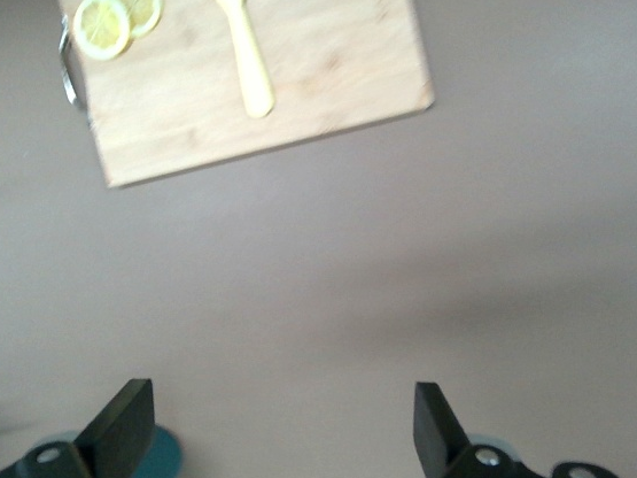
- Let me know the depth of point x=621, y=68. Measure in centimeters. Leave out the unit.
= 41.4
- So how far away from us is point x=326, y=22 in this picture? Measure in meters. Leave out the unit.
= 0.427
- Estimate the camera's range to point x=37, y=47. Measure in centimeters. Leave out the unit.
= 46.6
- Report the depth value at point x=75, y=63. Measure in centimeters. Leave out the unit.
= 46.2
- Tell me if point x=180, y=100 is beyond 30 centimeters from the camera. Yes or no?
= yes
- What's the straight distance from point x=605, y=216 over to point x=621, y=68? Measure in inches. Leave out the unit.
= 5.6
